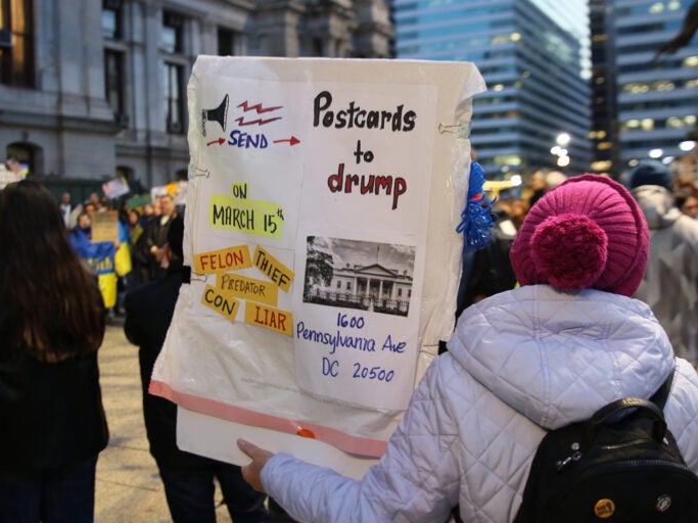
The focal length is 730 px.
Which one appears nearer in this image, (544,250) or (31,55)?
(544,250)

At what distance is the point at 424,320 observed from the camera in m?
2.05

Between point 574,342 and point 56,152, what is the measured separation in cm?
2658

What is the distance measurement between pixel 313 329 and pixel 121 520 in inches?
108

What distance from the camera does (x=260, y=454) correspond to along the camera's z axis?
2.13 meters

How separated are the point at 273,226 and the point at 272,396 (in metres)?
0.52

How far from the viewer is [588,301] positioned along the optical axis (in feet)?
4.77

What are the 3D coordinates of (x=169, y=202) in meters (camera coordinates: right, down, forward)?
(-2.68, -0.88, 10.94)

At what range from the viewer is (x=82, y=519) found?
2.96 meters

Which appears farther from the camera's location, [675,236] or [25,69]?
[25,69]

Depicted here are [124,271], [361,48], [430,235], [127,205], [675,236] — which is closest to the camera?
[430,235]

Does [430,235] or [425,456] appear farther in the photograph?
[430,235]

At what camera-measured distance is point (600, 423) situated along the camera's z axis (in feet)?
4.32

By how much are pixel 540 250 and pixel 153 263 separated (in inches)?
419

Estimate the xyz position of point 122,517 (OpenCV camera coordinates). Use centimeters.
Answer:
(-133, 150, 431)

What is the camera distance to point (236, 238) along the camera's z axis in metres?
2.32

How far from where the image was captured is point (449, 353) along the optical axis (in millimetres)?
1534

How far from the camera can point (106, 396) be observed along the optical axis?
22.9 feet

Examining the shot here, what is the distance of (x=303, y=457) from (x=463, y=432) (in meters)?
0.89

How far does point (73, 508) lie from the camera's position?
2.93 meters

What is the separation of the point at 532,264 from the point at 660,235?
11.9 feet

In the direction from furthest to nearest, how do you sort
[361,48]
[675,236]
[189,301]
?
1. [361,48]
2. [675,236]
3. [189,301]

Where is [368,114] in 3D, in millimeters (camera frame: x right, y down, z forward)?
(55, -413, 2062)
